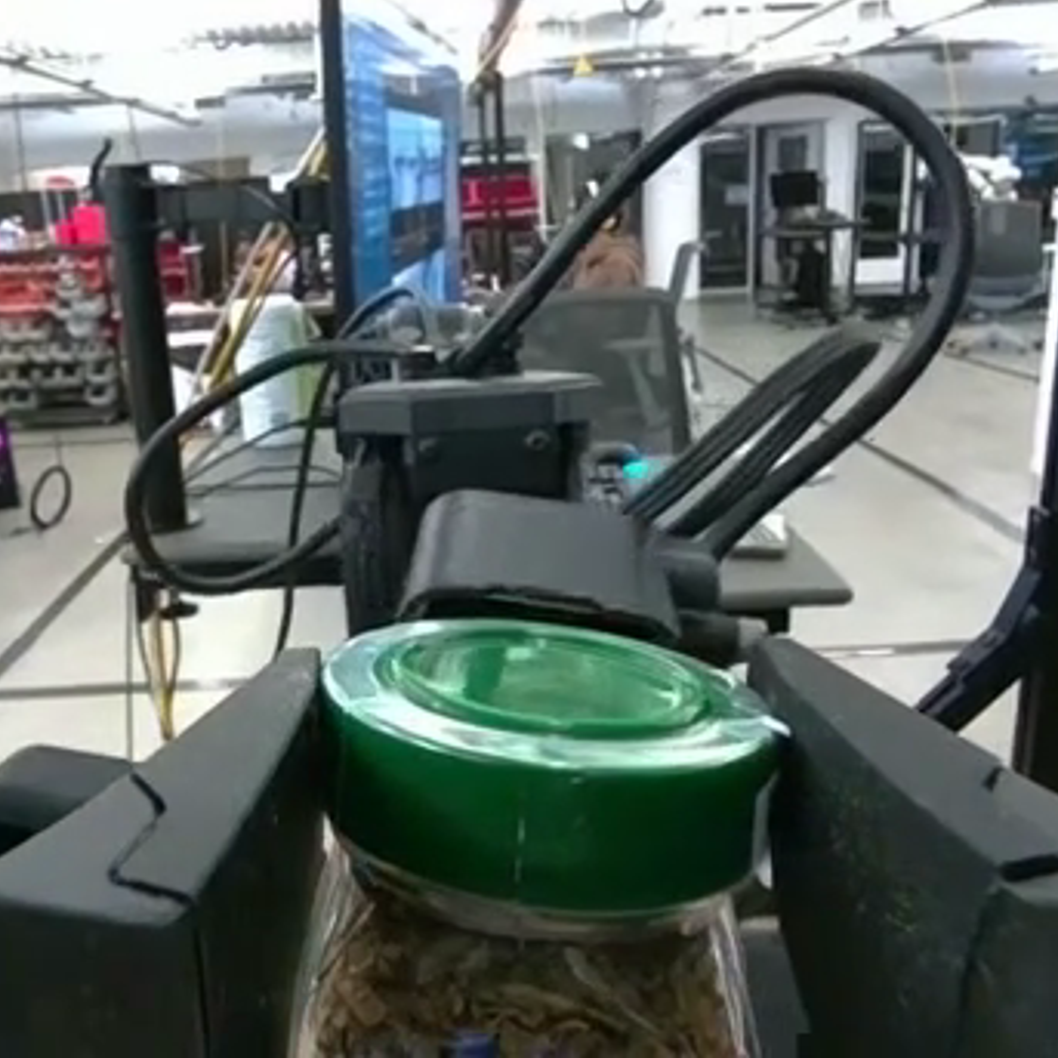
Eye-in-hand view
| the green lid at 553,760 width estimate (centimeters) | 3.8 |
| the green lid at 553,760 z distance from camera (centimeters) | 8.3 |
